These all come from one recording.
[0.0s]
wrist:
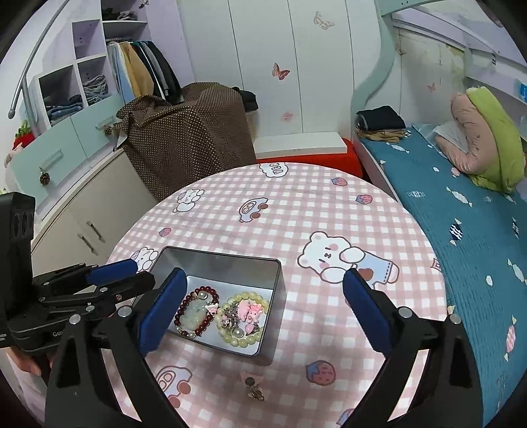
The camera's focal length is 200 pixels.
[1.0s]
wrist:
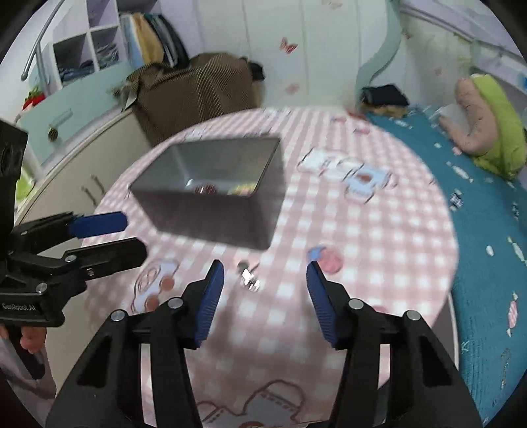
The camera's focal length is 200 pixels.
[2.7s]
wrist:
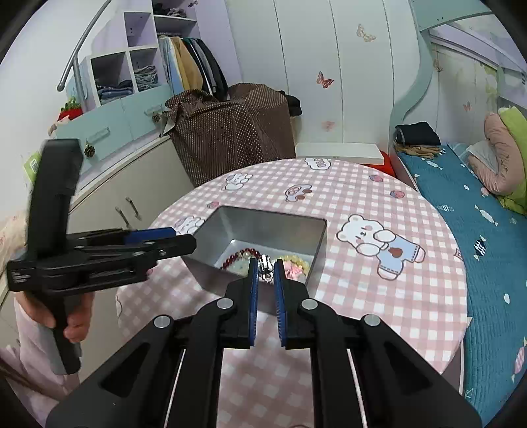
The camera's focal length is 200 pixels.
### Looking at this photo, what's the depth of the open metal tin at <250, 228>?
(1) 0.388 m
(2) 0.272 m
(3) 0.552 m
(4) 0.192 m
2

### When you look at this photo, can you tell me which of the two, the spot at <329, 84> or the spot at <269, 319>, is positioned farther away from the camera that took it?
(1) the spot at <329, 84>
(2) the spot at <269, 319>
1

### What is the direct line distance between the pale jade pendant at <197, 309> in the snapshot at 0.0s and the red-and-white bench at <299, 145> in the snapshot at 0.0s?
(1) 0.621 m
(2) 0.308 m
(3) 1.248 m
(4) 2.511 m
3

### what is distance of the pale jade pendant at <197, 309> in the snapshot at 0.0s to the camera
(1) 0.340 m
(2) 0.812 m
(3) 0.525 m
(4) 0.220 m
4

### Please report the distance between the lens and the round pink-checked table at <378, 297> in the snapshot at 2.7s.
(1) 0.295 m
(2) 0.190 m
2

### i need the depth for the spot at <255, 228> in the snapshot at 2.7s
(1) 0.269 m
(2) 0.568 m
1

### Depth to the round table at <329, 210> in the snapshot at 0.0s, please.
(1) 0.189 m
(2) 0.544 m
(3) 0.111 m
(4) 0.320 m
4

